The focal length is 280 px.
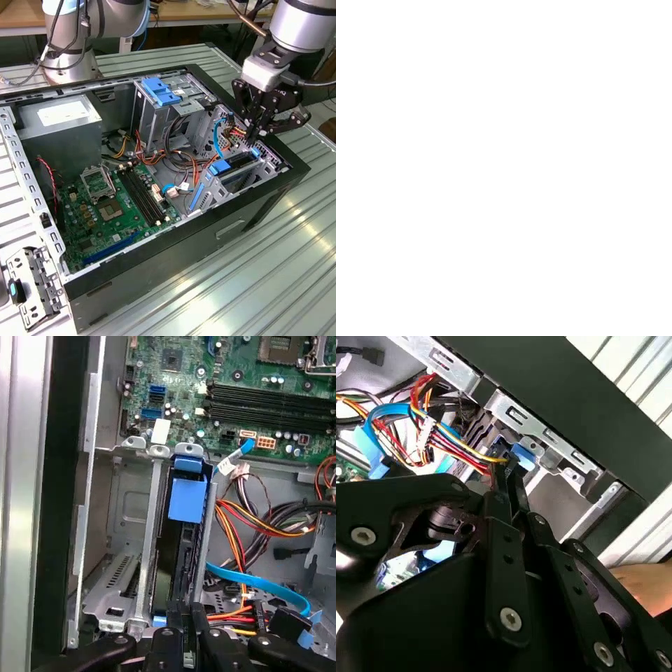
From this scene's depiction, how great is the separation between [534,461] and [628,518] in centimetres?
7.3

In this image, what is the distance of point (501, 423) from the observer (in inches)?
7.47

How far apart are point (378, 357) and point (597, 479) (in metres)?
0.239

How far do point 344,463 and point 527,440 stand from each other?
0.225 meters

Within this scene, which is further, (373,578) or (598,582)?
(598,582)

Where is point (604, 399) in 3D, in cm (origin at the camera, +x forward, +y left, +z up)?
(14.9, -5.3, 5.5)

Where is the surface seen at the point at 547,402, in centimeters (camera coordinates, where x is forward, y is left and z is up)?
(14.5, -2.3, 5.3)

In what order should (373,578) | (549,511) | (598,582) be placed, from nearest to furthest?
(373,578), (598,582), (549,511)

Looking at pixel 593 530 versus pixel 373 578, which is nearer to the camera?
pixel 373 578

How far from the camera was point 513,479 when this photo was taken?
0.510ft

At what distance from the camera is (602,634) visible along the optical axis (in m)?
0.075

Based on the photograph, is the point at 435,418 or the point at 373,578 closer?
the point at 373,578

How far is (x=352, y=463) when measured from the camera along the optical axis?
295 mm

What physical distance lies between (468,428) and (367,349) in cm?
12.4

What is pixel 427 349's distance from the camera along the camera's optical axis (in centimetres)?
12.8

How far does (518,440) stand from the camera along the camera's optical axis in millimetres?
168

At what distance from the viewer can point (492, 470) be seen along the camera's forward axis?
0.152 metres

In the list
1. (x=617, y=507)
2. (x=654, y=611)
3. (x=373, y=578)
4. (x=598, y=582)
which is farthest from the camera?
(x=654, y=611)

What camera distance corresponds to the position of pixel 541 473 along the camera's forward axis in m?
0.183

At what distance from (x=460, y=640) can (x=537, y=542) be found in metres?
0.057

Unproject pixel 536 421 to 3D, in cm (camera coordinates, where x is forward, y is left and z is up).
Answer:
(15.2, -1.8, 4.5)

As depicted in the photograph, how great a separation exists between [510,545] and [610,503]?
0.115 meters

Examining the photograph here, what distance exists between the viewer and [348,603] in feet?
0.208
